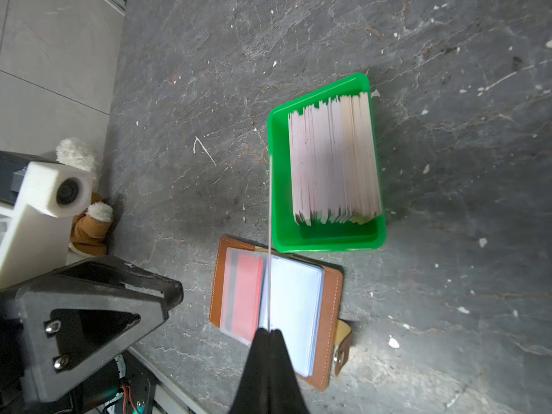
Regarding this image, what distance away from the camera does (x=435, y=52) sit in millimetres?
197

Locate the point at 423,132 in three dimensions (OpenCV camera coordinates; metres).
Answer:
(0.122, -0.058, 0.196)

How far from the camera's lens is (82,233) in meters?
0.435

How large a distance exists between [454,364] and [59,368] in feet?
0.861

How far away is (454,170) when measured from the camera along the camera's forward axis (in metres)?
0.182

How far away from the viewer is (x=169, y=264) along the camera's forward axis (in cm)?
36.0

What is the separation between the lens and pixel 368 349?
0.654 ft

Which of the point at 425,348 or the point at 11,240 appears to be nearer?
the point at 11,240

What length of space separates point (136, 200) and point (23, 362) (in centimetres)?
34.1

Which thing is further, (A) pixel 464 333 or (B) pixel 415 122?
(B) pixel 415 122

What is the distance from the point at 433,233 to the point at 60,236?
0.286 metres

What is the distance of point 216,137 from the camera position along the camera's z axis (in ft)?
1.088

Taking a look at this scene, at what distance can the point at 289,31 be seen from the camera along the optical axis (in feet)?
0.920

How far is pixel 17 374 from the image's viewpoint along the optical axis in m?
0.132

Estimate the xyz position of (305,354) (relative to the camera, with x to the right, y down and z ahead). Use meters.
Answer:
(0.028, 0.130, 0.219)

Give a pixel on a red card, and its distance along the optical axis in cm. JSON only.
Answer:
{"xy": [244, 293], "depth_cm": 26.0}

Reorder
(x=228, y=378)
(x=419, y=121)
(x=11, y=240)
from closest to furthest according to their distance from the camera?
(x=11, y=240), (x=419, y=121), (x=228, y=378)

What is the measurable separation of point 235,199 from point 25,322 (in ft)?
0.678
